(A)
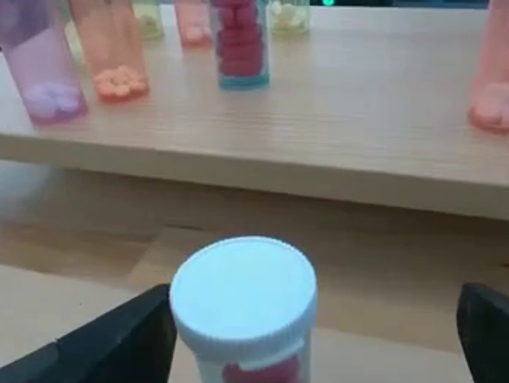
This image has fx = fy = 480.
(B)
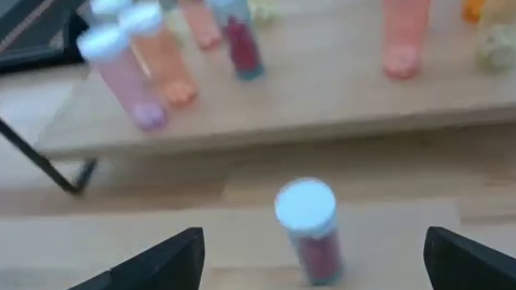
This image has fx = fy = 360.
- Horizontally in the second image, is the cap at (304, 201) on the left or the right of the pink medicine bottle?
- right
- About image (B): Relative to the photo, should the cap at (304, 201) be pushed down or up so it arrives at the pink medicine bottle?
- up
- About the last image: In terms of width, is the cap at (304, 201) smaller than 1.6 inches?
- yes
